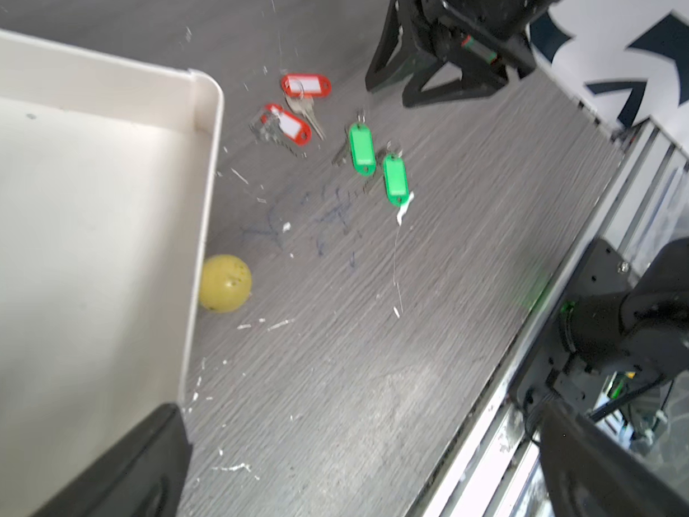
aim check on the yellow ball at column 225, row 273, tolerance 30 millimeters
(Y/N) N.
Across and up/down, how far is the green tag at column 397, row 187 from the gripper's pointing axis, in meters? 0.039 meters right, then 0.054 meters down.
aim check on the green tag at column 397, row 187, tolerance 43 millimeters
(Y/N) N.
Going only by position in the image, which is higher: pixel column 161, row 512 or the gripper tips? The gripper tips.
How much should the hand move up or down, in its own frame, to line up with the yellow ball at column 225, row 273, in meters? 0.026 meters down.
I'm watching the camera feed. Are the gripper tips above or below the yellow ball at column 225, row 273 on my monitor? Below.
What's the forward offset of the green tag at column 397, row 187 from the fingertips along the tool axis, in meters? 0.272 meters.
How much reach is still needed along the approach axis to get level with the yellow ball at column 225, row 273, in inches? 3.9 inches.
